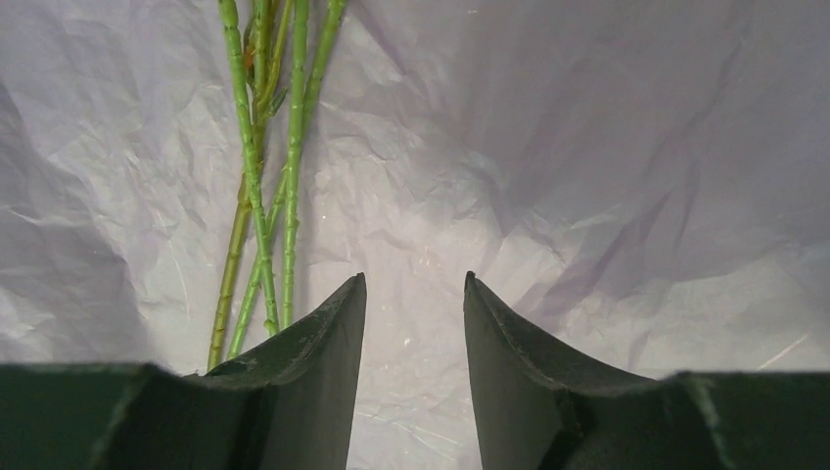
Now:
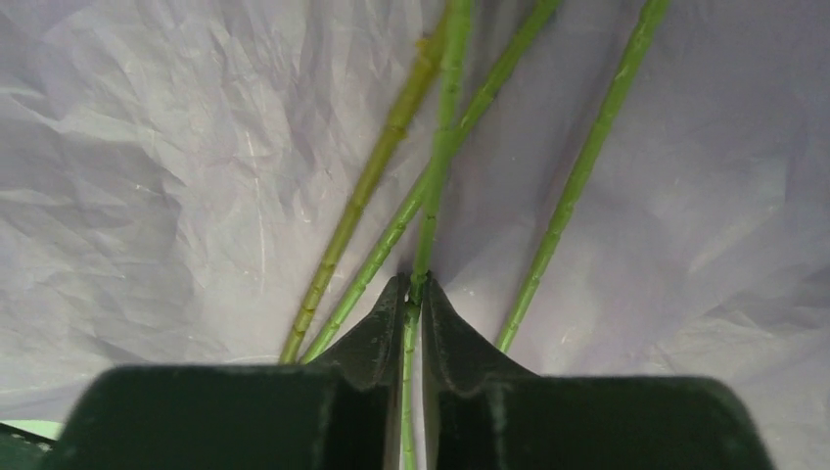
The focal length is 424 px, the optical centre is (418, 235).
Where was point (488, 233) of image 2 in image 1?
[327, 264]
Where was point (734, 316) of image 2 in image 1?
hidden
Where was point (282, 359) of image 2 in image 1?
[210, 371]
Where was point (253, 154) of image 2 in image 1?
[164, 225]
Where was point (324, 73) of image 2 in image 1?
[197, 173]
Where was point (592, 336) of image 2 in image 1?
[427, 336]
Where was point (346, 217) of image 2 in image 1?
[232, 262]
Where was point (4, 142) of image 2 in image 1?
[12, 232]
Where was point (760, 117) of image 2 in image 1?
[468, 172]
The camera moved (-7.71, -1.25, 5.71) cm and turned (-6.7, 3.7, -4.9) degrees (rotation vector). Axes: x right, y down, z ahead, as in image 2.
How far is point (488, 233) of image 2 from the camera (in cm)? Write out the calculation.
Match in image 1: (327, 264)
Lens distortion: small
Without the rotation = (327, 264) rotated by (6.7, -3.7, 4.9) degrees = (298, 205)
Disparity in x = 298 - 488 = -190 px
Pixels from centre = 298 - 418 = -120 px
Depth = (focal length * move right - pixels from centre * move ahead) / disparity = (424 * (-7.71) - (-120) * 5.71) / (-190) = (-3269.04 - (-685.2)) / (-190) = -2583.84 / (-190) = 13.6 cm
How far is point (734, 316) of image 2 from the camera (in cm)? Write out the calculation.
Match in image 1: hidden, so can't triangulate
Estimated depth ≈ 14.1 cm
